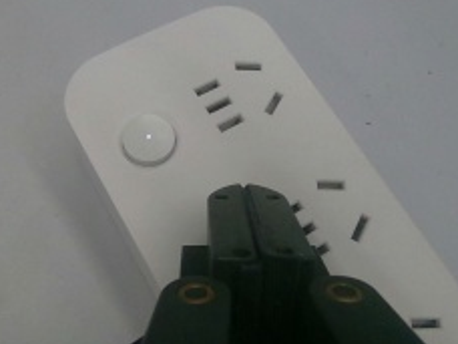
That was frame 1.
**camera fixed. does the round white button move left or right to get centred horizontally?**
Right.

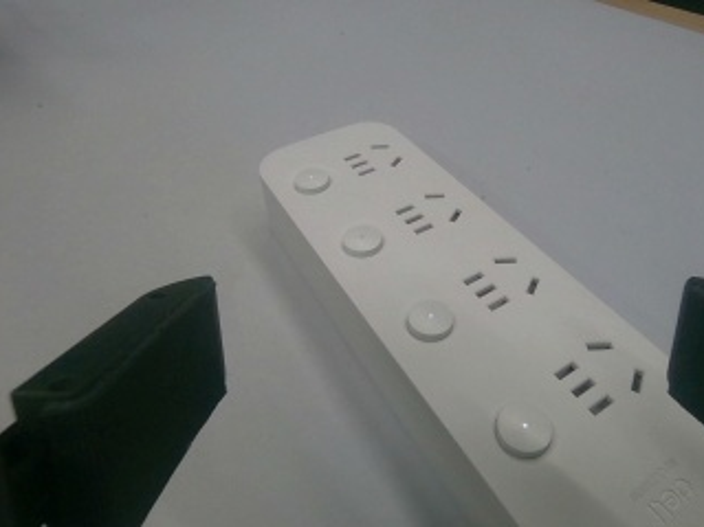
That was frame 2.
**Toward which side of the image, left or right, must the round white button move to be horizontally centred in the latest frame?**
Left.

